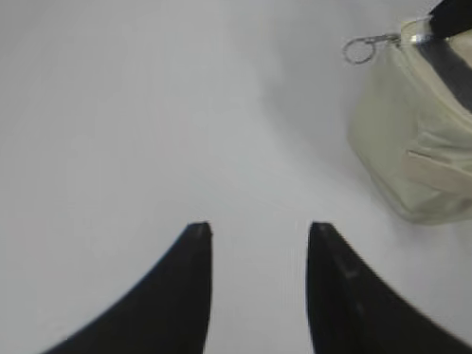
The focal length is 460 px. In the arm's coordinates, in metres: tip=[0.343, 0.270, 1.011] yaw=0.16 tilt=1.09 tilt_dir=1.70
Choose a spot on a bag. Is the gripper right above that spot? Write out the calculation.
Bag: at (448, 146)
Spot straight below the gripper: below the image
Offset right in the image: about 0.161 m
Offset up in the image: about 0.179 m
Image right, in the arm's axes = (cos(yaw), sin(yaw)) = (cos(0.16), sin(0.16)) = (0.987, 0.159)
Image up, in the arm's axes = (-sin(yaw), cos(yaw)) = (-0.159, 0.987)
Move = offset right * image right + offset up * image up = 0.161 * (0.987, 0.159) + 0.179 * (-0.159, 0.987) = (0.130, 0.202) m
Target = tip + move = (0.343, 0.270) + (0.130, 0.202) = (0.473, 0.472) m
Distance to move = sqrt(0.130^2 + 0.202^2) = 0.240 m
Lined up (within 0.02 m)? 0.240 >= 0.02, so no
